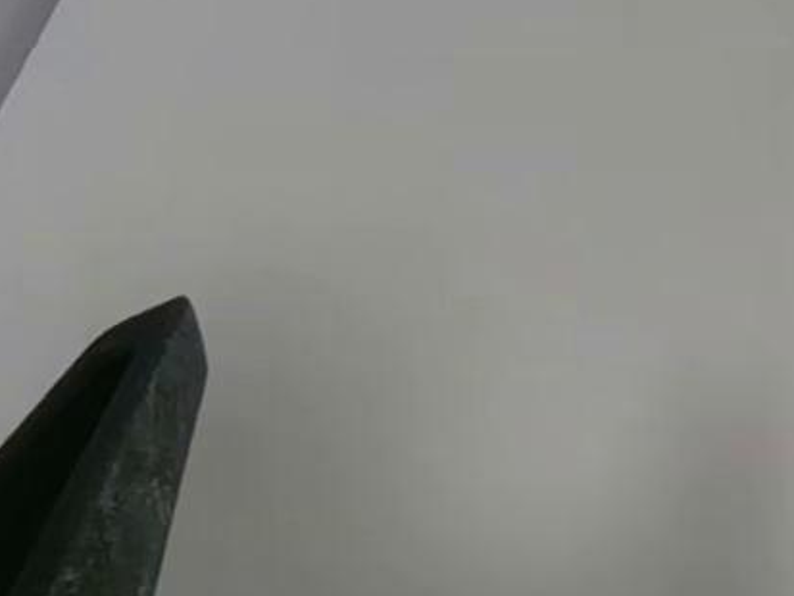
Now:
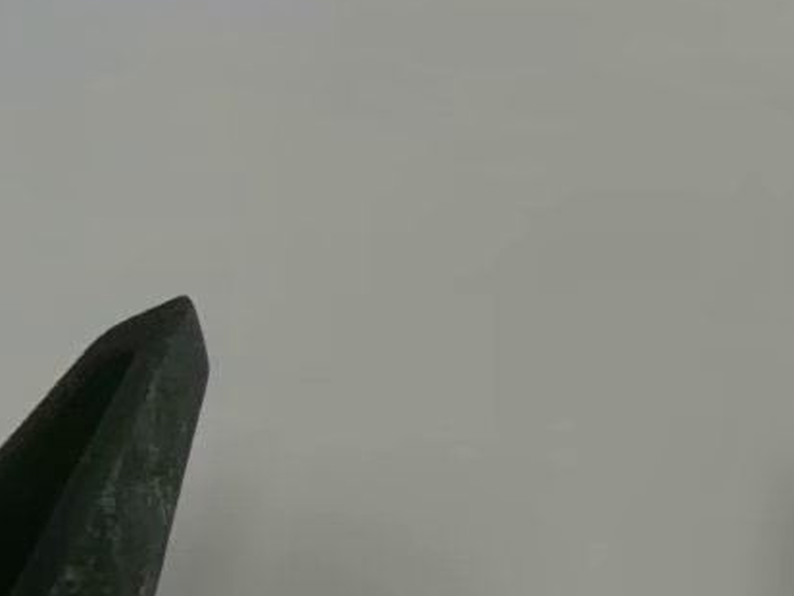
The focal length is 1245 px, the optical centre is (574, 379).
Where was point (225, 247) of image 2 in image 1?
[345, 322]
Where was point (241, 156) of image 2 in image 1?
[366, 219]
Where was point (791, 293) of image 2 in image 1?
out of view
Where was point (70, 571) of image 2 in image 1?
on the gripper
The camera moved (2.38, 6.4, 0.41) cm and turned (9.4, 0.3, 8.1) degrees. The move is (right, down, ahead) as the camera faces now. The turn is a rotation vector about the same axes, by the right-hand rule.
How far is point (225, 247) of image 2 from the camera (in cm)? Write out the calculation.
Match in image 1: (345, 322)
Lens distortion: small
With the camera's turn undone = (345, 322) rotated by (-9.4, -0.3, -8.1) degrees = (345, 560)
Shift in y = 560 - 247 = 313 px
Pixels from centre = 560 - 379 = 181 px
Depth = (focal length * move down - pixels from centre * move ahead) / shift = (1245 * 6.4 - 181 * 0.41) / 313 = (7968 - 74.21) / 313 = 7893.79 / 313 = 25.2 cm
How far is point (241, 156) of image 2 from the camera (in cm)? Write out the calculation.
Match in image 1: (366, 219)
Lens distortion: small
With the camera's turn undone = (366, 219) rotated by (-9.4, -0.3, -8.1) degrees = (354, 455)
Shift in y = 455 - 156 = 299 px
Pixels from centre = 455 - 379 = 76 px
Depth = (focal length * move down - pixels from centre * move ahead) / shift = (1245 * 6.4 - 76 * 0.41) / 299 = (7968 - 31.16) / 299 = 7936.84 / 299 = 26.5 cm
